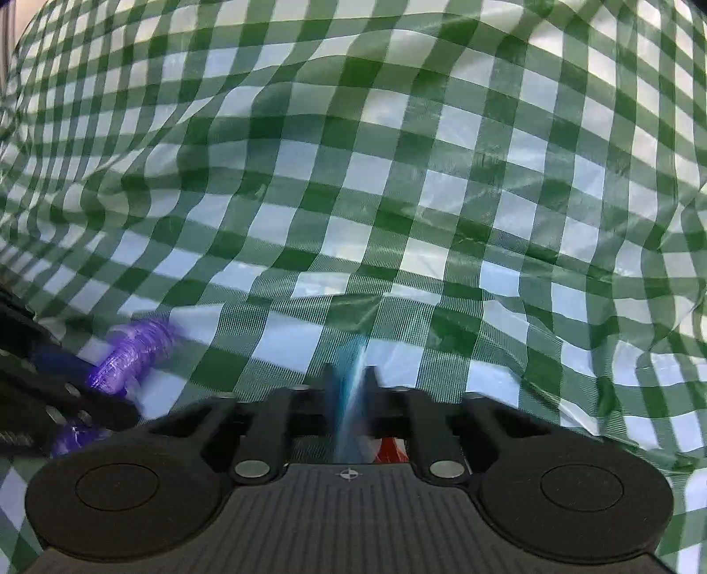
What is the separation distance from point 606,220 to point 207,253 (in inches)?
13.05

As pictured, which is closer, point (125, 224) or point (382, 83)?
point (382, 83)

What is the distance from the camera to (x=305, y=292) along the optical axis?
0.210 metres

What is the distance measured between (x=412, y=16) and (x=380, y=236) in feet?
0.607

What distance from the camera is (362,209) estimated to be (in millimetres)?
246

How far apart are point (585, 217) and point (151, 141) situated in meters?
0.393

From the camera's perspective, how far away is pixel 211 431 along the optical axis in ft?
0.219

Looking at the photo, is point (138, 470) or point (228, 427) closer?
point (138, 470)

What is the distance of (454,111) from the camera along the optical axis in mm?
221

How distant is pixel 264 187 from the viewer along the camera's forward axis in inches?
10.03

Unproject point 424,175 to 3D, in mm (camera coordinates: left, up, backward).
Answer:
(-56, 91, -237)

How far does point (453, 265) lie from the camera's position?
23.7 centimetres

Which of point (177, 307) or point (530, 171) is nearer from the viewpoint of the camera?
point (177, 307)

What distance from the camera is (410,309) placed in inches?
7.92

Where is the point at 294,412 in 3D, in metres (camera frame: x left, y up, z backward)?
(0.015, -0.032, -0.085)

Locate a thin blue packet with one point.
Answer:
(349,379)

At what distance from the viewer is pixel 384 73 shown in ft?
0.689

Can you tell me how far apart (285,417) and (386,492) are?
36 millimetres
